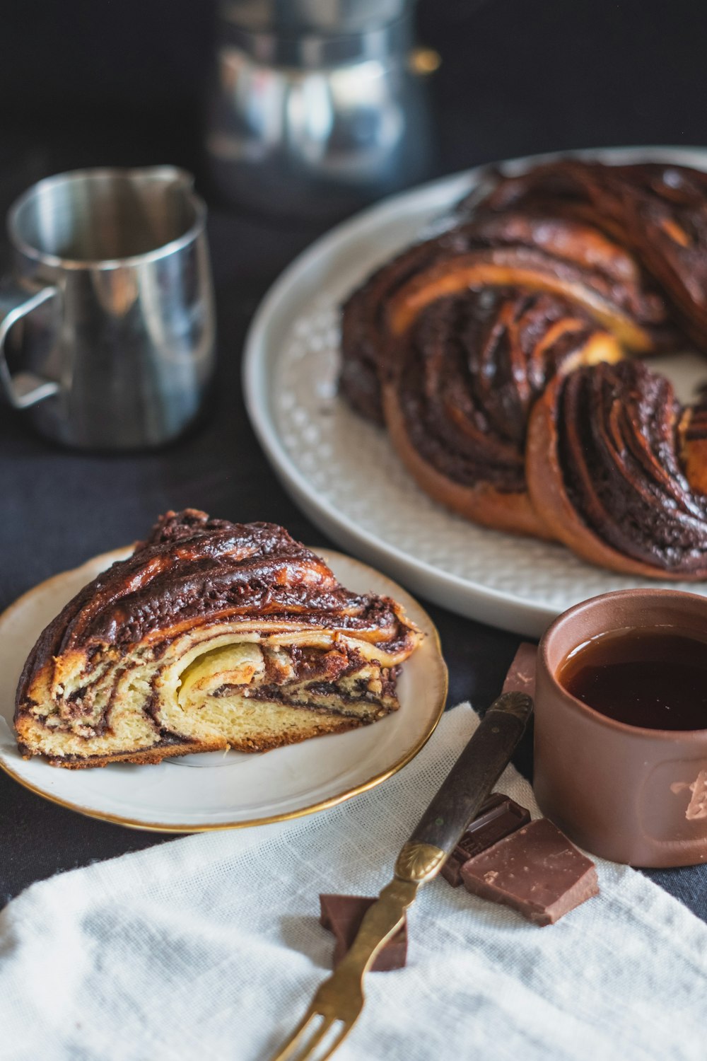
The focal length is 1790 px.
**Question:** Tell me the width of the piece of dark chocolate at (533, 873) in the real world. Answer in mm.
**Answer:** 33 mm

